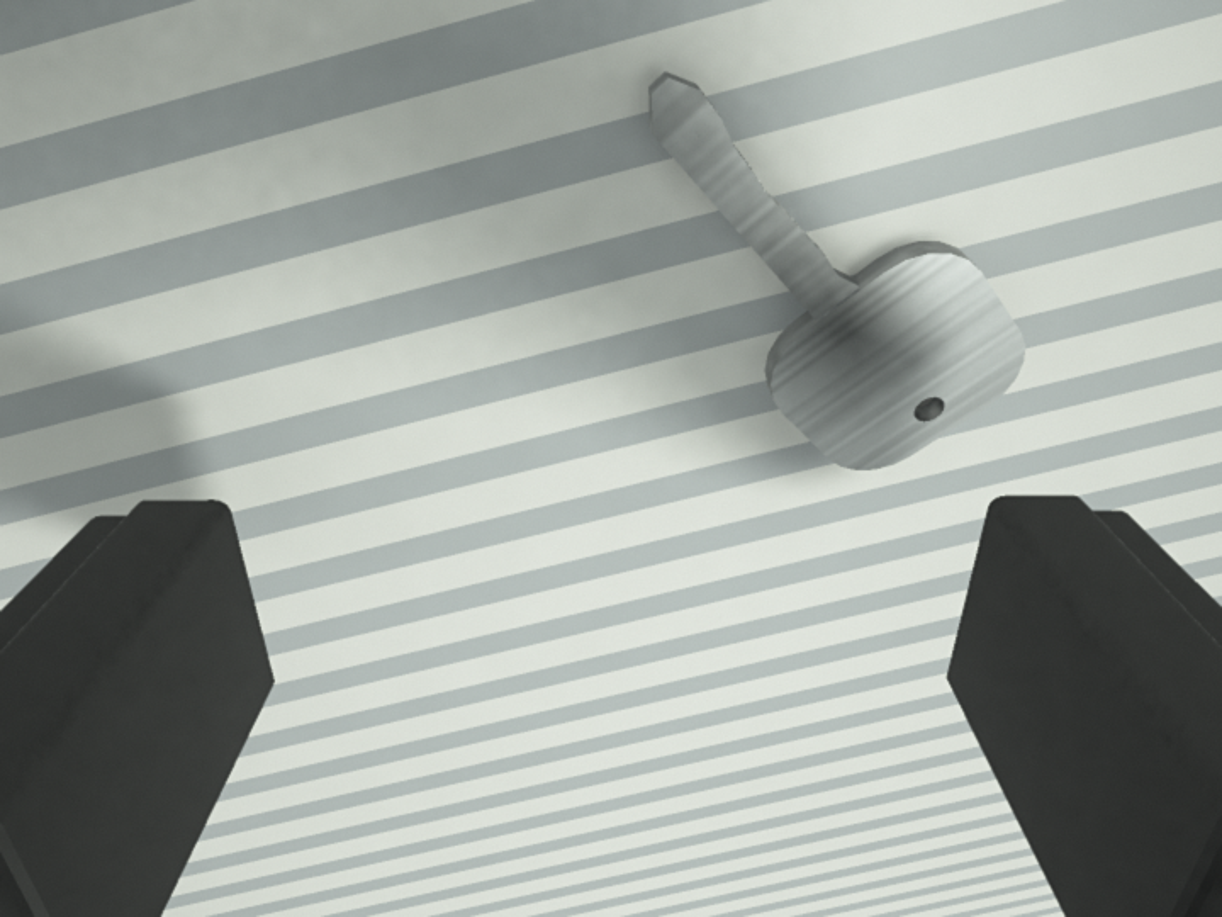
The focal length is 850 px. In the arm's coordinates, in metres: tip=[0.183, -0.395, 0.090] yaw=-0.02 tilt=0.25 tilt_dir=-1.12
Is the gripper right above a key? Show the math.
Key: at (857, 321)
Where the gripper would land: (589, 459)
Error right in the picture: about 0.032 m
Error up in the picture: about 0.021 m
Picture right, in the arm's axes = (cos(yaw), sin(yaw)) = (cos(-0.02), sin(-0.02)) = (1.000, -0.020)
Picture up, in the arm's axes = (-sin(yaw), cos(yaw)) = (0.020, 1.000)
Move = error right * picture right + error up * picture up = 0.032 * (1.000, -0.020) + 0.021 * (0.020, 1.000) = (0.032, 0.020) m
Goal = tip + move = (0.183, -0.395) + (0.032, 0.020) = (0.215, -0.375) m
Length of the move = sqrt(0.032^2 + 0.020^2) = 0.038 m
Lined up (within 0.02 m)? 0.038 >= 0.02, so no
